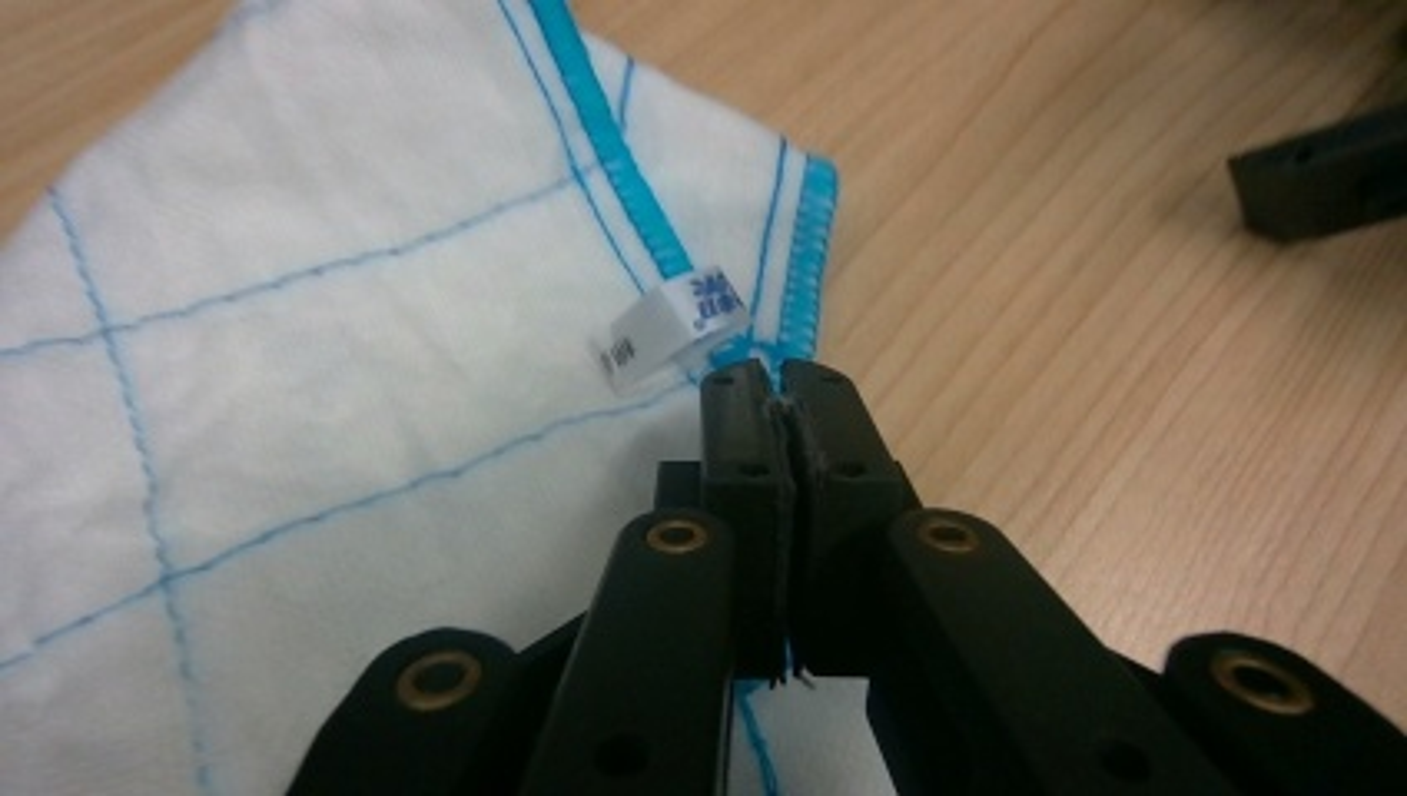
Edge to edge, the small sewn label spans 15 mm.
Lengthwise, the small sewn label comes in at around 28 mm.
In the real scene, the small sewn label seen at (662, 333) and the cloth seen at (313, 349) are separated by 59 mm, point to point.
